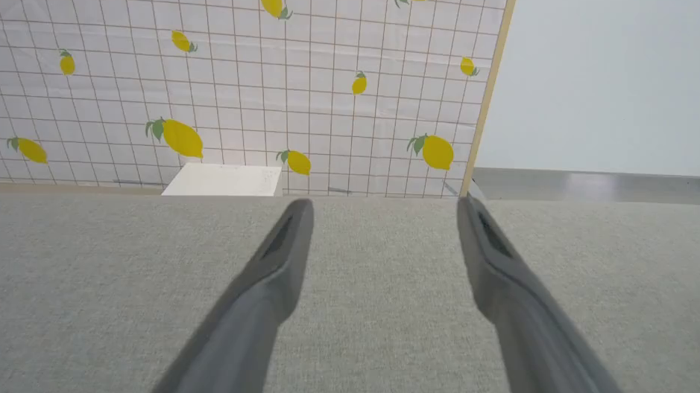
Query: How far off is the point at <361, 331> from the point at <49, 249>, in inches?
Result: Just about 9.6 in.
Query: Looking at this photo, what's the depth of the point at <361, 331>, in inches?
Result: Somewhere near 9.0 in.
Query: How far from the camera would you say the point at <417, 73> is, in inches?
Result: 29.4 in, roughly.
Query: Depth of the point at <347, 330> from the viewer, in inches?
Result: About 9.0 in.
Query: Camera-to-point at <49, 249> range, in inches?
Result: It's about 11.1 in away.
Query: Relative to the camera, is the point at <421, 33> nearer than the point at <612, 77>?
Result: yes
